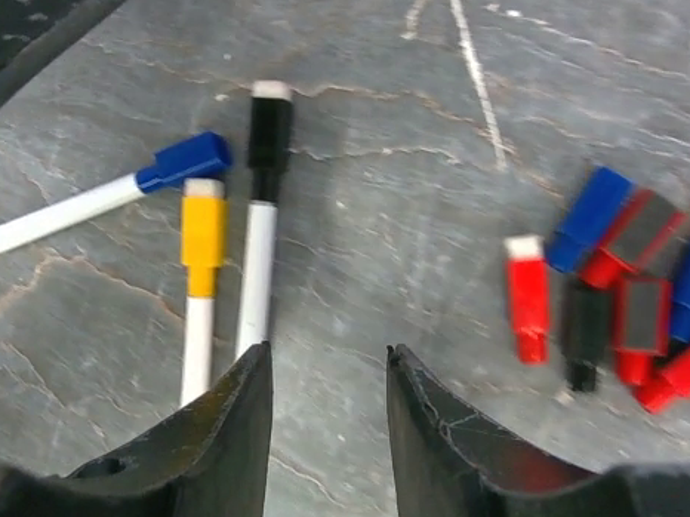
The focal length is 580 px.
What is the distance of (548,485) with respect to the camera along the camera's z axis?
0.065 metres

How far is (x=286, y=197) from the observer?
0.682 feet

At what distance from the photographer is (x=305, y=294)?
20.7 centimetres

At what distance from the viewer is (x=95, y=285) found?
0.220 m

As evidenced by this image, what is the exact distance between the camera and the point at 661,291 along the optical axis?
17.7 cm

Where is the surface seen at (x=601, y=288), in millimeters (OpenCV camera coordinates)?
(81, 10, 183)

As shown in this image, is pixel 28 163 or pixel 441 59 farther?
pixel 28 163

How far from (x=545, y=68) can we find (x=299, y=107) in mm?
83

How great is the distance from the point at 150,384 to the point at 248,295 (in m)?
0.055

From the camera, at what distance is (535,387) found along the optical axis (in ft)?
0.641

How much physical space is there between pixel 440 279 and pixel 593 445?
0.250 ft

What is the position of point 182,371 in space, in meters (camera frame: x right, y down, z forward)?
(-0.061, 0.042, 0.214)

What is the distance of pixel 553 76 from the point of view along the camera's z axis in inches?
7.64

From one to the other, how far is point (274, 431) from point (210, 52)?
0.140 m

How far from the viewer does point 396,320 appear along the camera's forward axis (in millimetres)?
202

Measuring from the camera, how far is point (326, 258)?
206 millimetres

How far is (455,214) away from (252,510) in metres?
0.126

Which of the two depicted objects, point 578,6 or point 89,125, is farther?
point 89,125

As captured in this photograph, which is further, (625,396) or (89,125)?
(89,125)

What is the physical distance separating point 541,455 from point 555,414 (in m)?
0.125

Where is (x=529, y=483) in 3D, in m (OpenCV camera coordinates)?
(0.021, 0.026, 0.065)
